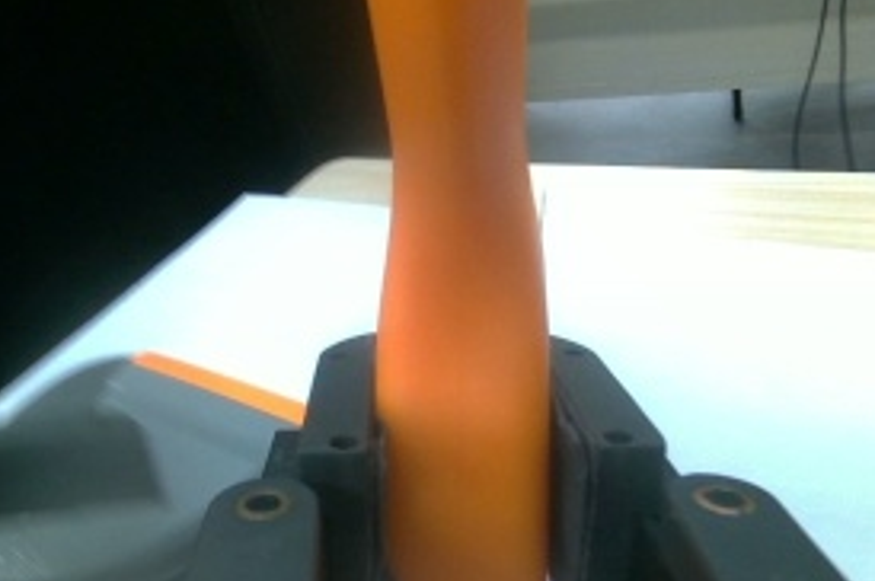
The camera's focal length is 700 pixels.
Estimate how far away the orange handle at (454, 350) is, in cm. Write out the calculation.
Physical span ≈ 2.0 cm
Opposite edges: (376, 352), (542, 349)
Span in pixels = sqrt((542 - 376)^2 + (352 - 349)^2) = 166 px
Depth = focal length * physical span / span in pixels = 700 * 2.0 / 166 = 8.4 cm
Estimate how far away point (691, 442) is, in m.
0.27
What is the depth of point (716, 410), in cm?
27.3
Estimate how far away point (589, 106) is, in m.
2.04
